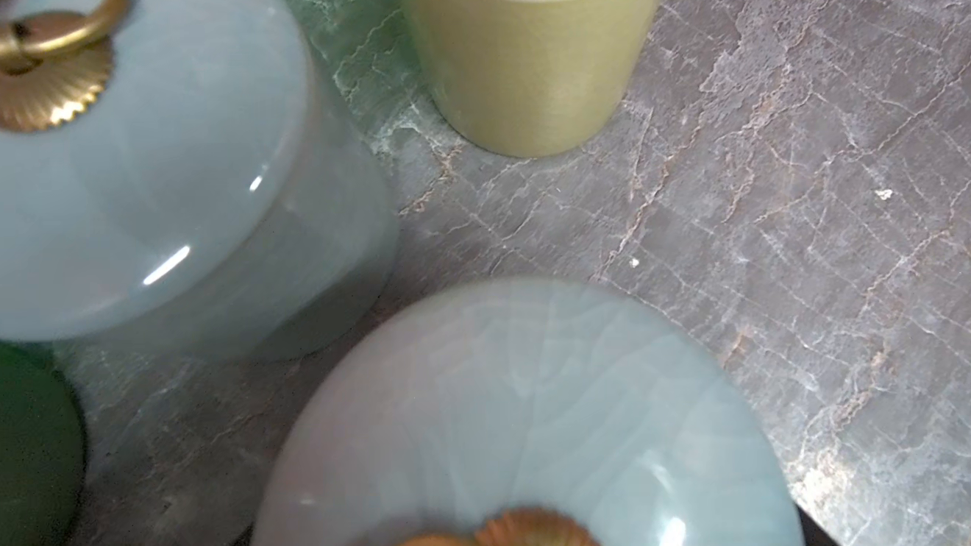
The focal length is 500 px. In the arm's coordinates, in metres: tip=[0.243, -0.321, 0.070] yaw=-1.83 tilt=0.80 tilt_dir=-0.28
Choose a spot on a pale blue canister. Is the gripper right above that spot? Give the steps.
Pale blue canister: pixel (515, 438)
Spot straight below the gripper: (528, 508)
Offset right in the picture: about -0.003 m
Offset up in the picture: about 0.014 m
Picture right, in the arm's axes = (cos(yaw), sin(yaw)) = (cos(-1.83), sin(-1.83)) = (-0.256, -0.967)
Picture up, in the arm's axes = (-sin(yaw), cos(yaw)) = (0.967, -0.256)
Move = offset right * picture right + offset up * picture up = -0.003 * (-0.256, -0.967) + 0.014 * (0.967, -0.256) = (0.014, -0.001) m
Target = tip + move = (0.243, -0.321) + (0.014, -0.001) = (0.257, -0.322) m
Length of the move = sqrt(0.014^2 + (-0.001)^2) = 0.014 m
Lined up (within 0.02 m)? 0.014 < 0.02, so yes
